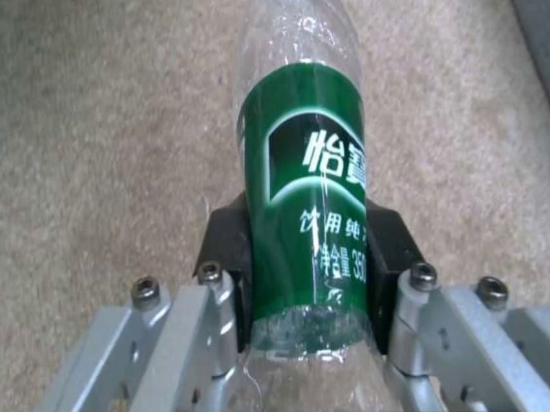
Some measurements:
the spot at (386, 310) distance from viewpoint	96 mm
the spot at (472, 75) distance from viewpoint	295 mm
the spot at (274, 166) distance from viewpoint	104 mm
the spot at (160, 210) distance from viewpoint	194 mm
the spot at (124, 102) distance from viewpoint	203 mm
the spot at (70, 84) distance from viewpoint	196 mm
